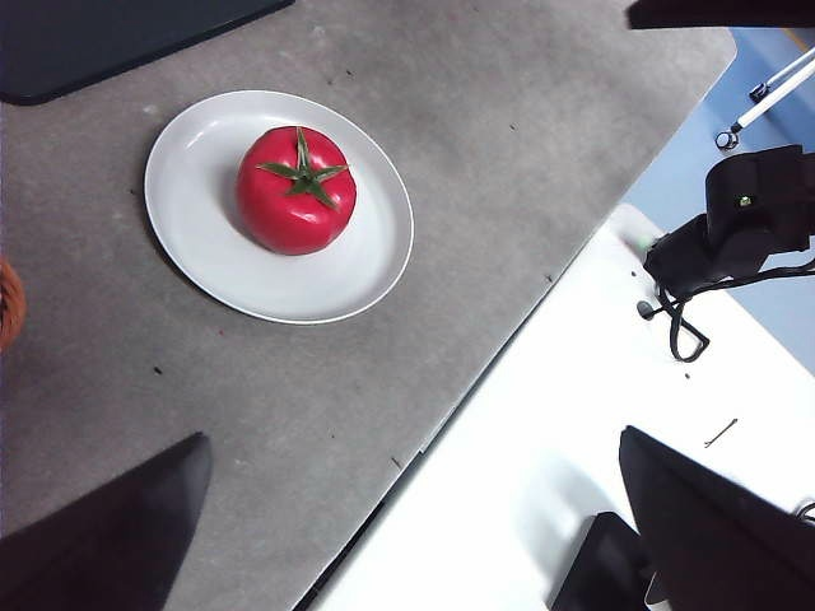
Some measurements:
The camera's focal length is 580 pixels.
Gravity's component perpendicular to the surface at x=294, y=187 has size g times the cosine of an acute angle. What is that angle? ~27 degrees
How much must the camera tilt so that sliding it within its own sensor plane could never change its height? ~34 degrees
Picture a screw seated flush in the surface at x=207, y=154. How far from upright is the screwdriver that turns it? ~7 degrees
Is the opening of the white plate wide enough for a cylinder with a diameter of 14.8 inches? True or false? false
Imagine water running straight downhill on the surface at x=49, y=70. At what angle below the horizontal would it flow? ~1 degree
